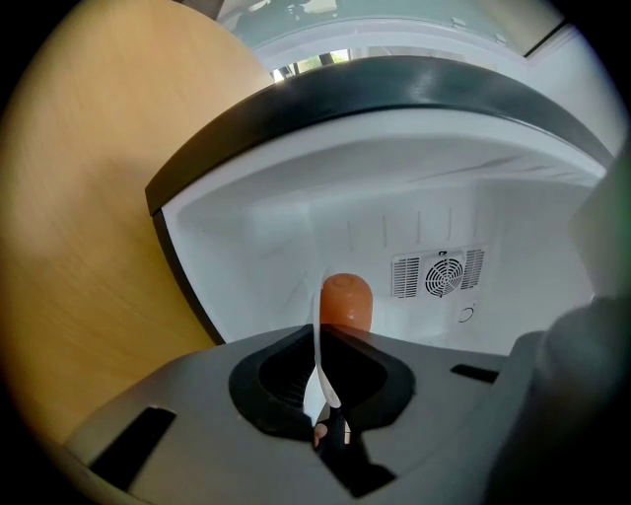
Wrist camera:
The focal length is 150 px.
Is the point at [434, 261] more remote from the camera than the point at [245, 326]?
Yes
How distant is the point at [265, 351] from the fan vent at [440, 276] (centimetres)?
31.2 centimetres
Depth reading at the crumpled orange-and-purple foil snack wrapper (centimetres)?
Not in this picture
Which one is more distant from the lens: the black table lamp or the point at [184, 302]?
No black table lamp in this image
